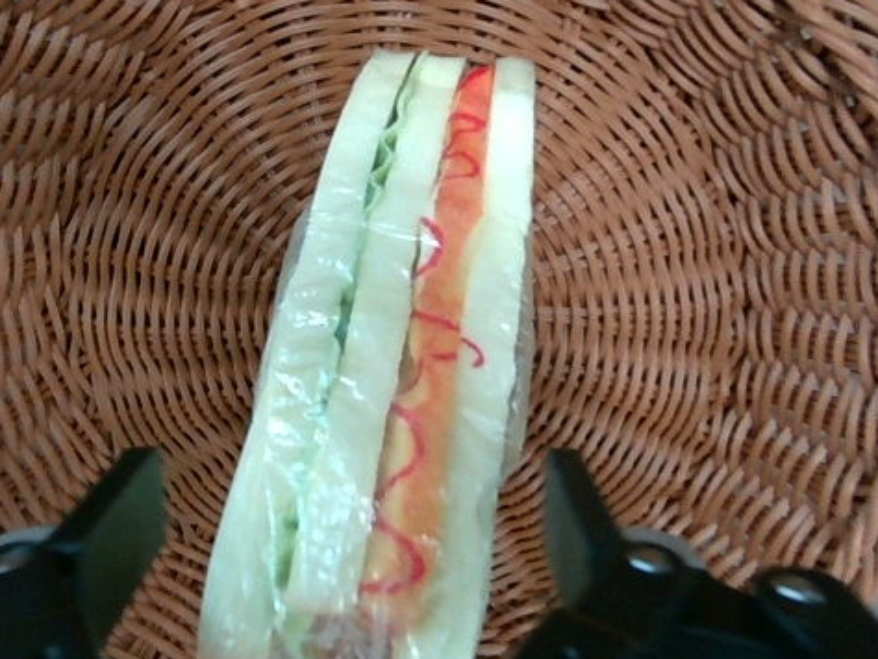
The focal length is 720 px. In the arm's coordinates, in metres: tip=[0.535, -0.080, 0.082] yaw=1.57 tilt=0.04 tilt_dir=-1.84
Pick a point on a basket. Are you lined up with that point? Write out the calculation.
Basket: at (113, 100)
Going straight down, the gripper lands at: (359, 465)
Offset right in the image: about -0.081 m
Offset up in the image: about 0.085 m
Image right, in the arm's axes = (cos(yaw), sin(yaw)) = (cos(1.57), sin(1.57)) = (0.001, 1.000)
Image up, in the arm's axes = (-sin(yaw), cos(yaw)) = (-1.000, 0.001)
Move = offset right * image right + offset up * image up = -0.081 * (0.001, 1.000) + 0.085 * (-1.000, 0.001) = (-0.085, -0.081) m
Target = tip + move = (0.535, -0.080) + (-0.085, -0.081) = (0.450, -0.161) m
Length of the move = sqrt((-0.085)^2 + (-0.081)^2) = 0.117 m
Lined up (within 0.02 m)? 0.117 >= 0.02, so no
